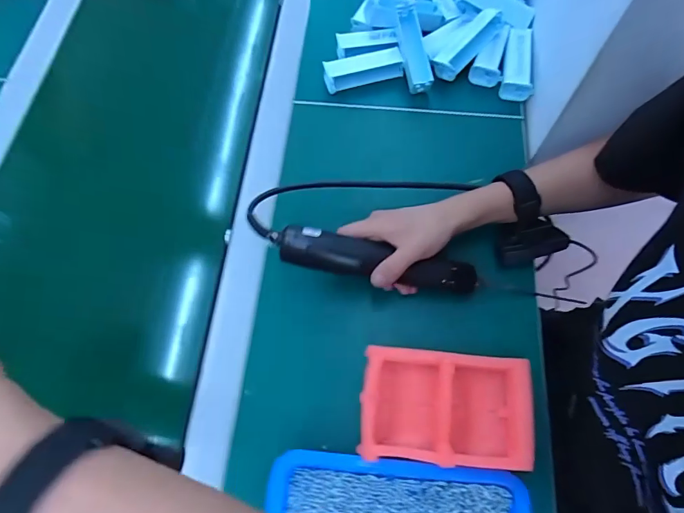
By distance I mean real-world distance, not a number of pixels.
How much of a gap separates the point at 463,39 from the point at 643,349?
41.7 cm

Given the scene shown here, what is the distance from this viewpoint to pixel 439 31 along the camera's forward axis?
0.550 m

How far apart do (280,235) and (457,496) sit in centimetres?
28.1

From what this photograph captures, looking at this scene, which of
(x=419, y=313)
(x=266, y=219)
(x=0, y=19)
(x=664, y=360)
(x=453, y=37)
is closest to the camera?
(x=664, y=360)

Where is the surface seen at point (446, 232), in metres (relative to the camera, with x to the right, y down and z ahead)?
(0.102, -0.023, 0.393)

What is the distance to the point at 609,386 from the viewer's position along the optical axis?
31.9cm

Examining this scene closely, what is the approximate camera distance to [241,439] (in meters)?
0.449

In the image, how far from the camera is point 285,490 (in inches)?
14.17

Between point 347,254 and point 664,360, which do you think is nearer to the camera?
point 664,360

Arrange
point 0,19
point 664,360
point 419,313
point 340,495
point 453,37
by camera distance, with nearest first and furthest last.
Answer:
1. point 664,360
2. point 340,495
3. point 419,313
4. point 453,37
5. point 0,19

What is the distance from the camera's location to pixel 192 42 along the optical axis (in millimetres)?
884

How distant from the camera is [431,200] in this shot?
17.89 inches

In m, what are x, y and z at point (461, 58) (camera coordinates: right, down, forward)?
(0.154, -0.252, 0.516)

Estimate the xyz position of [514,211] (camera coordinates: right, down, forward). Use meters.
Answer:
(0.174, -0.045, 0.402)

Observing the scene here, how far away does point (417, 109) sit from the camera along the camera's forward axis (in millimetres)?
527

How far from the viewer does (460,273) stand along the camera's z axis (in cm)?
40.1

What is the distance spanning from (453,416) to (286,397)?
0.640 ft

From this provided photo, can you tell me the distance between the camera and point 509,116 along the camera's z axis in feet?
1.704

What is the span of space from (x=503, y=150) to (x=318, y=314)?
33.5 centimetres

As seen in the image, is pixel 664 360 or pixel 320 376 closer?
pixel 664 360

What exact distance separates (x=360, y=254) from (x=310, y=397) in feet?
0.633

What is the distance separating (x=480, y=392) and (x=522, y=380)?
4.0 cm
